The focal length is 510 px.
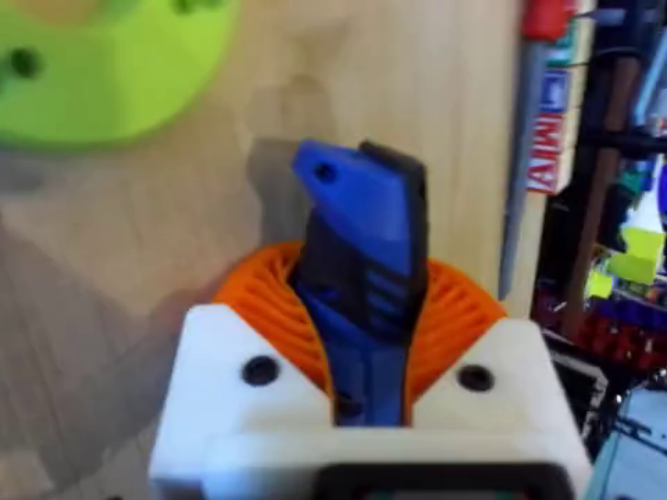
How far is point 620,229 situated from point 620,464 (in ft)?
4.726

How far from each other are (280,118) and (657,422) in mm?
2138

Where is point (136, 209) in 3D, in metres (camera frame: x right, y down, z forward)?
(-0.055, -0.012, 0.146)

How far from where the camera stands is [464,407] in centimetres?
11.7

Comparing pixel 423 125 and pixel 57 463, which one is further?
pixel 423 125

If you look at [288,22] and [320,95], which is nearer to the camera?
[288,22]

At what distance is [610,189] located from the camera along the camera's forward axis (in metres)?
1.145

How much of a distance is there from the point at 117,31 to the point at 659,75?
1343mm

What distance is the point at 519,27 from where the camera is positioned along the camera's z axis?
0.315m

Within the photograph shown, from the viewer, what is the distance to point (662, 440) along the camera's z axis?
180.4cm

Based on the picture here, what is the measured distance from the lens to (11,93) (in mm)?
99

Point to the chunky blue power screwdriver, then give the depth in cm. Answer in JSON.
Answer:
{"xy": [363, 264], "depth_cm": 16.8}

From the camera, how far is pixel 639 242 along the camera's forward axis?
47.46 inches

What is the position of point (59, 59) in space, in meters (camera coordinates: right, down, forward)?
(-0.055, -0.038, 0.104)

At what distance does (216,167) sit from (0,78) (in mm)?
70

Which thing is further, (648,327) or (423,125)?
(648,327)

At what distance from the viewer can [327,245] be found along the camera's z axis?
171 millimetres

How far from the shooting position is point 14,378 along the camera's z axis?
5.23 inches
